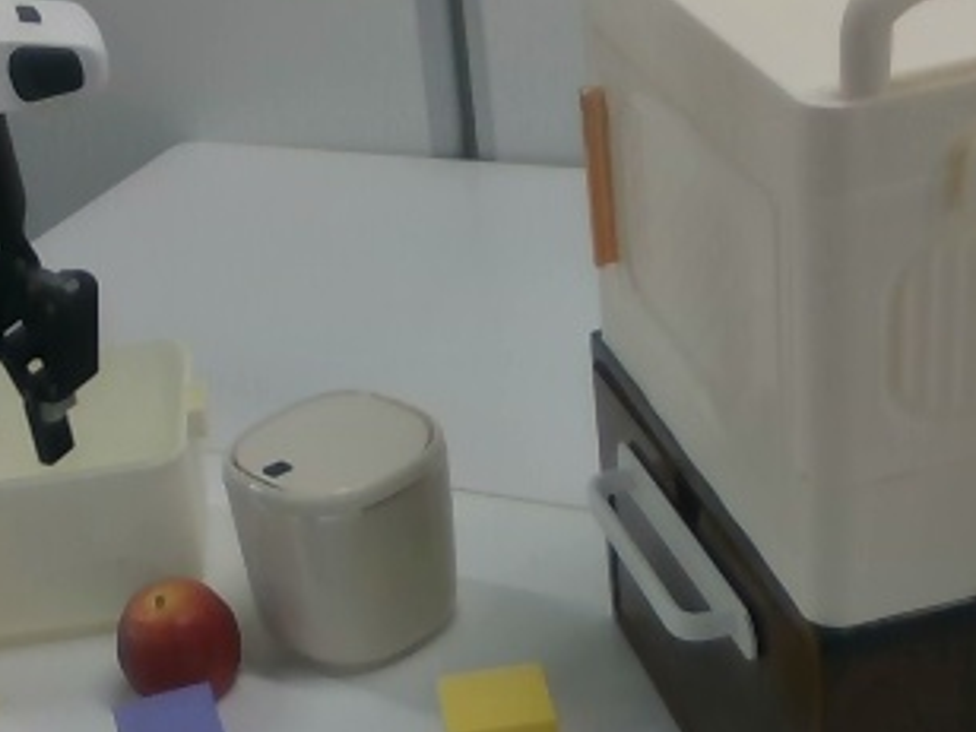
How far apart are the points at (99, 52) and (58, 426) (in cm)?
18.6
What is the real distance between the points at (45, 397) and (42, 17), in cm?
17.8
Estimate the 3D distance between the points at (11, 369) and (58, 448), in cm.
4.7
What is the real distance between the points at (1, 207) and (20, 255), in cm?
2.7
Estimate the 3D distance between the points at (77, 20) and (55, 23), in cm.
1.3
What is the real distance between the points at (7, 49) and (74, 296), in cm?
11.4
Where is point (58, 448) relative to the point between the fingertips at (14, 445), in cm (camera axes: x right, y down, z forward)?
2.7, 0.4, -2.7
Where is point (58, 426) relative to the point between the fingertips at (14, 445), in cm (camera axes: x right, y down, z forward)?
2.8, -0.7, -3.3
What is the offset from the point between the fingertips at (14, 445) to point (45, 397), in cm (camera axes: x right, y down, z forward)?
2.4, -1.9, -4.5
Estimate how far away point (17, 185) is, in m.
0.884
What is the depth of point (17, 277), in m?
0.885
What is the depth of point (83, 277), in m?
0.888
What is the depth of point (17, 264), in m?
0.890
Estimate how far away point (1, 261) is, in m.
0.881
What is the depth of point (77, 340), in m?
0.899
